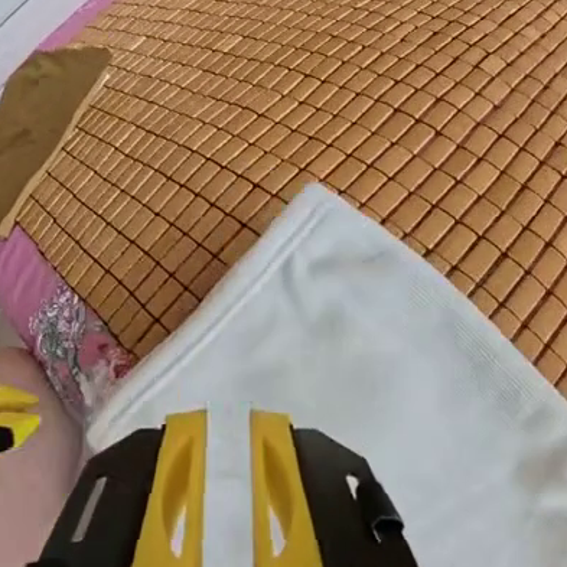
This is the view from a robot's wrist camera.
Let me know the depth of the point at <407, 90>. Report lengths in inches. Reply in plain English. Seen from the camera, the point at <407, 90> lies at a depth of 16.1 in.
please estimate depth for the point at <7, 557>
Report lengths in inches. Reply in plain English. In this image, the depth of the point at <7, 557> is roughly 9.3 in.
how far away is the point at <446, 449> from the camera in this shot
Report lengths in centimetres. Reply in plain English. The point at <446, 449> appears at a camera distance of 22.6 cm.
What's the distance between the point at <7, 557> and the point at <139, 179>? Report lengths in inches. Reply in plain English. The estimated distance from the point at <139, 179> to the point at <7, 557> is 16.1 in.
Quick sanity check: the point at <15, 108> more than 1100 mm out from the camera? no
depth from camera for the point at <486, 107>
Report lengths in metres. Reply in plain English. Along the camera's viewing axis, the point at <486, 107> is 0.383 m out.
